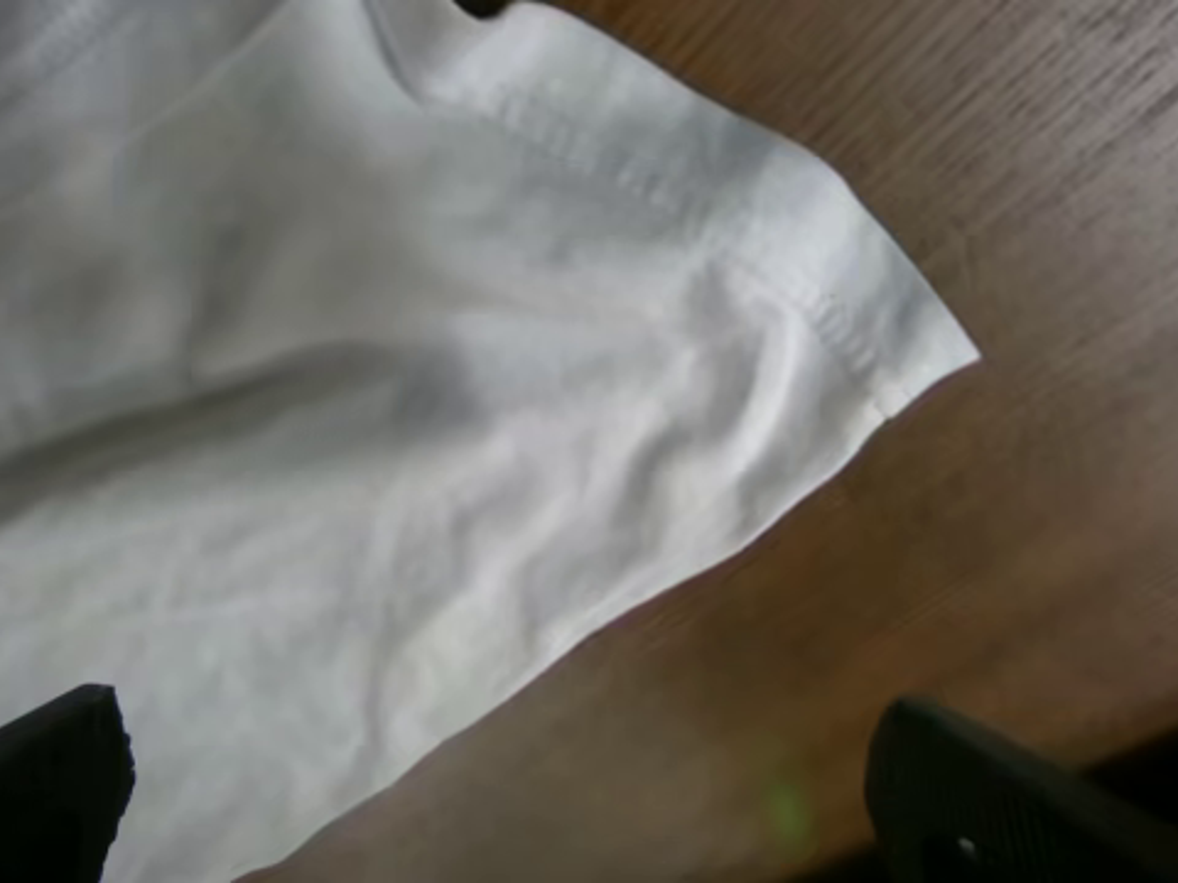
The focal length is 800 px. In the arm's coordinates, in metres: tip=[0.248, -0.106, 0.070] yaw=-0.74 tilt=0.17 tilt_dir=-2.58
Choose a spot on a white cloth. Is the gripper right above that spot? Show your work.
White cloth: pixel (442, 327)
Where the gripper would land: (519, 385)
Error right in the image ≈ -0.016 m
Error up in the image ≈ 0.013 m
Image right, in the arm's axes = (cos(yaw), sin(yaw)) = (cos(-0.74), sin(-0.74)) = (0.738, -0.674)
Image up, in the arm's axes = (-sin(yaw), cos(yaw)) = (0.674, 0.738)
Move = error right × image right + error up × image up = -0.016 × (0.738, -0.674) + 0.013 × (0.674, 0.738) = (-0.003, 0.020) m
Target = tip + move = (0.248, -0.106) + (-0.003, 0.020) = (0.245, -0.086) m
Length of the move = √((-0.003)² + 0.020²) = 0.02022 m
Lined up (within 0.02 m)? 0.02022 ≥ 0.02, so no
